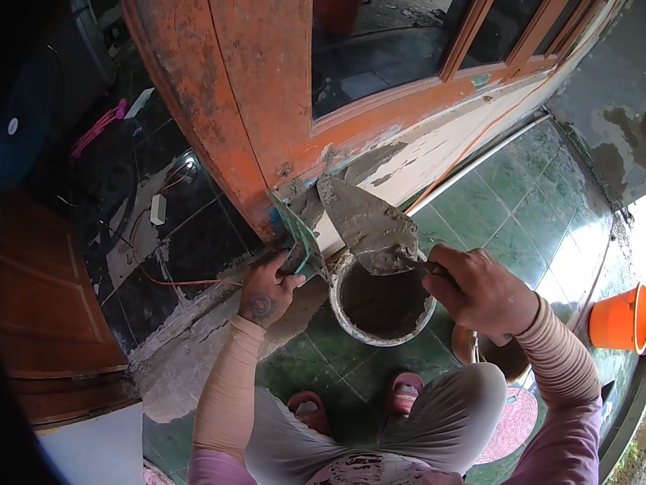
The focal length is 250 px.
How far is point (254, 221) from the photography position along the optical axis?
32.2cm

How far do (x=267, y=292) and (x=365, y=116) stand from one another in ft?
0.853

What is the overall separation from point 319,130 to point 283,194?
0.315 feet

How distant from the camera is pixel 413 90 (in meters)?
0.266

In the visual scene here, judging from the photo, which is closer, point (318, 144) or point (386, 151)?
point (318, 144)

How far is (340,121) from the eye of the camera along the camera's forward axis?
247 millimetres

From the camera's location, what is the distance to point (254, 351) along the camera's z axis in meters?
0.325

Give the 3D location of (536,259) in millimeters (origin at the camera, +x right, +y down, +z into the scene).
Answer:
(882, 76, 748)

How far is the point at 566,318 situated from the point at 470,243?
0.644m

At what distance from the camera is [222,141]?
0.171 meters

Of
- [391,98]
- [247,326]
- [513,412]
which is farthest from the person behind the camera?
[513,412]

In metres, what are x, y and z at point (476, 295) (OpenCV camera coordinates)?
(0.135, 0.049, 0.186)

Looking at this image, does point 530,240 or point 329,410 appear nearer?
point 329,410

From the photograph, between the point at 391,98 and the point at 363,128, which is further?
the point at 363,128

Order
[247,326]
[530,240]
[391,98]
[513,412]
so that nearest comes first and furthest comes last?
1. [391,98]
2. [247,326]
3. [513,412]
4. [530,240]

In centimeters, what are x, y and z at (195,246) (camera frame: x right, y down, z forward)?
(-45.2, 1.5, 78.7)

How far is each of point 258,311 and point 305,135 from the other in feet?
0.768

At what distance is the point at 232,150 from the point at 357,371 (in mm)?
691

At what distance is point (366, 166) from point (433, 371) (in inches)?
26.41

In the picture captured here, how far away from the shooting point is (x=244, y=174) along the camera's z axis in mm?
227

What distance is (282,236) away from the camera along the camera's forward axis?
0.433 metres

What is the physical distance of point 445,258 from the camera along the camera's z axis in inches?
9.03

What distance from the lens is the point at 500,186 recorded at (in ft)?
2.795
